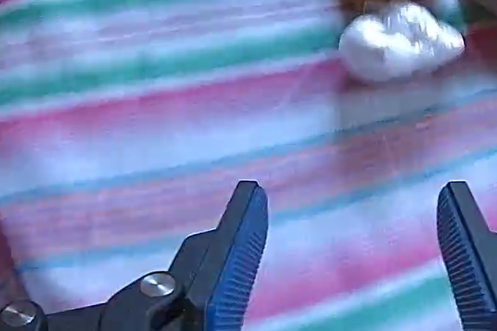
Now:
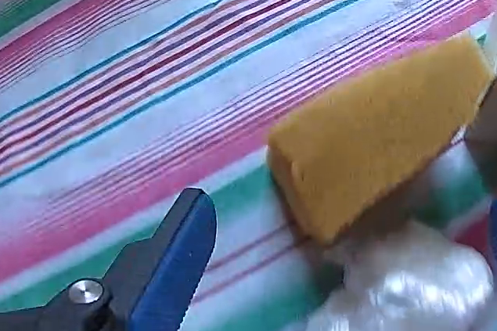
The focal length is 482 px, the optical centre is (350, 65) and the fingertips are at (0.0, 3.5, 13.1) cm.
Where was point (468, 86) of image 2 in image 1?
out of view
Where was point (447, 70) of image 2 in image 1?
out of view
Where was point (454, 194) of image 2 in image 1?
[445, 14]
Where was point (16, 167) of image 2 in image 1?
out of view
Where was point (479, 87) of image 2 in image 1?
out of view
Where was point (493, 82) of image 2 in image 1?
out of view
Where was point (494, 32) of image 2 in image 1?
out of view
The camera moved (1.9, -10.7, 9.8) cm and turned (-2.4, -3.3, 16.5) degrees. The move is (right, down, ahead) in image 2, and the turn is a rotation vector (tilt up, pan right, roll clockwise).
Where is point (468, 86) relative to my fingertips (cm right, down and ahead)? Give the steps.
In image 1: out of view, so can't triangulate
Depth by eye ≈ 14.2 cm
Right of the camera = (x - centre x) × depth / focal length = (468 - 350) × 14.2 / 482 = 3.5 cm
Down from the camera = (y - centre y) × depth / focal length = (86 - 65) × 14.2 / 482 = 0.6 cm
Offset = (right, down, depth) - fingertips = (3.5, 0.6, 14.2) - (0.0, 3.5, 13.1) = (3.5, -2.9, 1.1) cm
Between the fingers? no
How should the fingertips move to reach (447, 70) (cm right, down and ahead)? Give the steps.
In image 1: out of view, so can't triangulate
Depth by eye ≈ 14.2 cm
Right of the camera = (x - centre x) × depth / focal length = (447 - 350) × 14.2 / 482 = 2.9 cm
Down from the camera = (y - centre y) × depth / focal length = (70 - 65) × 14.2 / 482 = 0.1 cm
Offset = (right, down, depth) - fingertips = (2.9, 0.1, 14.2) - (0.0, 3.5, 13.1) = (2.9, -3.4, 1.1) cm
Between the fingers? no
